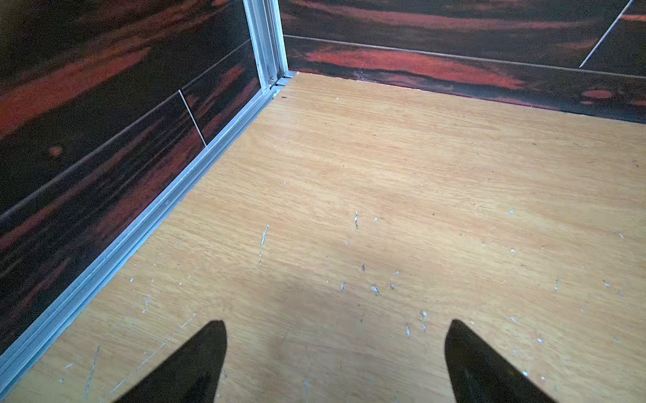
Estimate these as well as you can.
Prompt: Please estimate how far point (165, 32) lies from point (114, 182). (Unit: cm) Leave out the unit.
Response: 16.2

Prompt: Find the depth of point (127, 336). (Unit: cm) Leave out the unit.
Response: 15.8

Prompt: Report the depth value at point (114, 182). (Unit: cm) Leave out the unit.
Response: 23.5

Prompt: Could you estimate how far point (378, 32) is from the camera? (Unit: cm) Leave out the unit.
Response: 33.4

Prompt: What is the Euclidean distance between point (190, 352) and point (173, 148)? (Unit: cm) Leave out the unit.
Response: 28.5

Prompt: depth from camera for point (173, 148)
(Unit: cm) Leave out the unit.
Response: 28.7

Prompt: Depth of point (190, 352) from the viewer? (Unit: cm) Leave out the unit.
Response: 7.4

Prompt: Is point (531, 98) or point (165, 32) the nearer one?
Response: point (165, 32)

